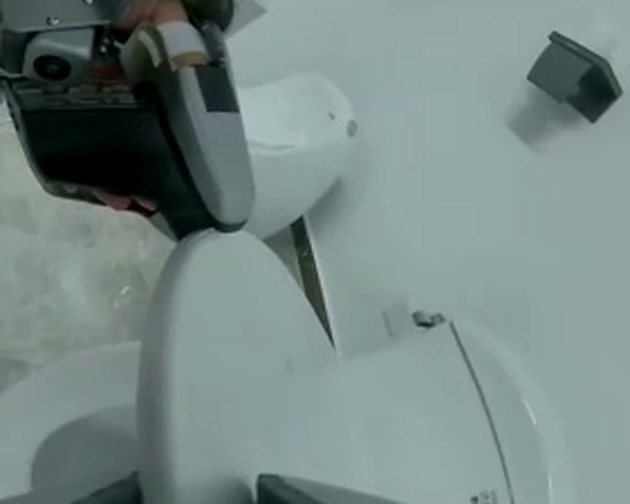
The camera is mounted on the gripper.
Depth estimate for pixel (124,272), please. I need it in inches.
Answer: 34.3 in.
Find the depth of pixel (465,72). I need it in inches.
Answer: 40.3 in.
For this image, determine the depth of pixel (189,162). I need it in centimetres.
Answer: 14.9 cm.
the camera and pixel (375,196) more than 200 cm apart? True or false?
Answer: False.
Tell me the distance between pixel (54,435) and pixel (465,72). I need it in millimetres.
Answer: 1303 mm.
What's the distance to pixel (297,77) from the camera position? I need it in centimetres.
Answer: 117.0 cm.
